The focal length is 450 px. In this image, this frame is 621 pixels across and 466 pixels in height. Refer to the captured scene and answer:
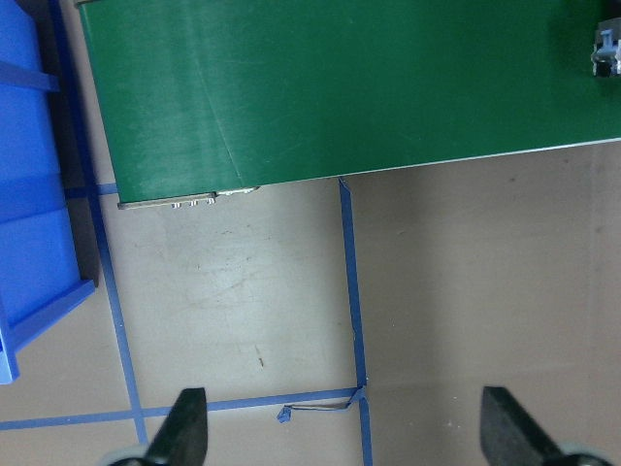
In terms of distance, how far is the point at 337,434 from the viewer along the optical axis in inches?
19.13

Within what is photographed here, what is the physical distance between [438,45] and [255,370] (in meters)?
0.349

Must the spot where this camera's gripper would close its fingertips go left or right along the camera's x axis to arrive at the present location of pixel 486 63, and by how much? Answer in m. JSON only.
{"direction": "right", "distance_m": 0.120}

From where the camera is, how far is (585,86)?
1.134 feet

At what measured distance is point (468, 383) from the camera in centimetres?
47.6

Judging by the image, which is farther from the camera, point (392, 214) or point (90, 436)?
point (90, 436)

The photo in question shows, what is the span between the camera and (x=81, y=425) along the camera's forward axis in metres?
0.480

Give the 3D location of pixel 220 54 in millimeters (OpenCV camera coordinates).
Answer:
(-70, -136, 340)

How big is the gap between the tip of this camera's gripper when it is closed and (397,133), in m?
0.241

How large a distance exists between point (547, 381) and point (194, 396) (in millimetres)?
455

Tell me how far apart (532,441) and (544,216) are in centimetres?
37.6

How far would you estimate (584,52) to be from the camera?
1.119ft

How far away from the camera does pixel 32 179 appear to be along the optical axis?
375 mm

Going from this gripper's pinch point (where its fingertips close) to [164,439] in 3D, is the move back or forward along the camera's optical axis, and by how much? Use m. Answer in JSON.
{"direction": "back", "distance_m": 0.046}

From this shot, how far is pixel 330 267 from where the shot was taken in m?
0.448

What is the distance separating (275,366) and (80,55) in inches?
13.74

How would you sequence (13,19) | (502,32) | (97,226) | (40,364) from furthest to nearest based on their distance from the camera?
(40,364) > (97,226) > (13,19) > (502,32)

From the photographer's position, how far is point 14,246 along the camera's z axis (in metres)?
0.344

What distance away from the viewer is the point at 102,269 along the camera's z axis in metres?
0.445

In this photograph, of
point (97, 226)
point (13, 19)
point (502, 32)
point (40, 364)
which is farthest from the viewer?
point (40, 364)

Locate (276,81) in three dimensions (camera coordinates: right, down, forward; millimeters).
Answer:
(-28, -118, 344)

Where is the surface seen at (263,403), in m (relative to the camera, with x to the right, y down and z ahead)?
(-0.053, 0.179, 0.477)

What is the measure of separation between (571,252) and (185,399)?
0.431m

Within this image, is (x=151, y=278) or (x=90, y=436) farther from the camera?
(x=90, y=436)

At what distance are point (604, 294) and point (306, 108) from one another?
35.8cm

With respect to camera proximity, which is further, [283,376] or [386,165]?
[283,376]

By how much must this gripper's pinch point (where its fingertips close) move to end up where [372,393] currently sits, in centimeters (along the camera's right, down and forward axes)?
(5.0, 11.1, 31.6)
